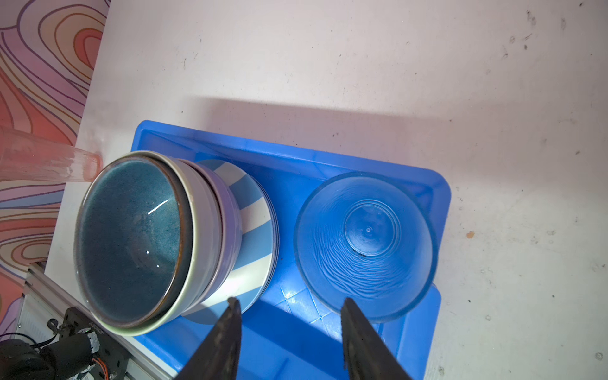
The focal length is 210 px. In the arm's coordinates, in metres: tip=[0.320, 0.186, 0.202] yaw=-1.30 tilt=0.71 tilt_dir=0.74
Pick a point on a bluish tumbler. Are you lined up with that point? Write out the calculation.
Bluish tumbler: pixel (366, 246)
Where the gripper would land, going straight down: (317, 282)
Offset right in the image ≈ 0.028 m
Offset up in the image ≈ 0.011 m
Image right, in the arm's axes = (cos(yaw), sin(yaw)) = (cos(-1.30), sin(-1.30)) = (0.267, -0.964)
Image up, in the arm's axes = (-sin(yaw), cos(yaw)) = (0.964, 0.267)
Move = offset right · image right + offset up · image up = 0.028 · (0.267, -0.964) + 0.011 · (0.964, 0.267) = (0.018, -0.024) m
Goal = tip + move = (0.320, 0.186) + (0.018, -0.024) = (0.338, 0.162) m
Length of the move = √(0.018² + (-0.024)²) = 0.030 m
Lined up (within 0.02 m)? 0.030 ≥ 0.02, so no
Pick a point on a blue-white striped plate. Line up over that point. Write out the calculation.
Blue-white striped plate: pixel (248, 280)
Where the gripper would land, going straight down: (317, 282)
Offset right in the image ≈ -0.111 m
Offset up in the image ≈ -0.027 m
Image right, in the arm's axes = (cos(yaw), sin(yaw)) = (cos(-1.30), sin(-1.30)) = (0.267, -0.964)
Image up, in the arm's axes = (-sin(yaw), cos(yaw)) = (0.964, 0.267)
Move = offset right · image right + offset up · image up = -0.111 · (0.267, -0.964) + (-0.027) · (0.964, 0.267) = (-0.056, 0.100) m
Goal = tip + move = (0.320, 0.186) + (-0.056, 0.100) = (0.264, 0.286) m
Length of the move = √((-0.056)² + 0.100²) = 0.115 m
Lined up before the move (within 0.02 m)? 0.115 ≥ 0.02, so no
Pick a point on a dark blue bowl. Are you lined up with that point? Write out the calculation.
Dark blue bowl: pixel (134, 224)
Where the gripper would land, going straight down: (317, 282)
Offset right in the image ≈ -0.221 m
Offset up in the image ≈ 0.037 m
Image right, in the arm's axes = (cos(yaw), sin(yaw)) = (cos(-1.30), sin(-1.30)) = (0.267, -0.964)
Image up, in the arm's axes = (-sin(yaw), cos(yaw)) = (0.964, 0.267)
Move = offset right · image right + offset up · image up = -0.221 · (0.267, -0.964) + 0.037 · (0.964, 0.267) = (-0.023, 0.223) m
Goal = tip + move = (0.320, 0.186) + (-0.023, 0.223) = (0.297, 0.409) m
Length of the move = √((-0.023)² + 0.223²) = 0.224 m
Lined up (within 0.02 m)? 0.224 ≥ 0.02, so no
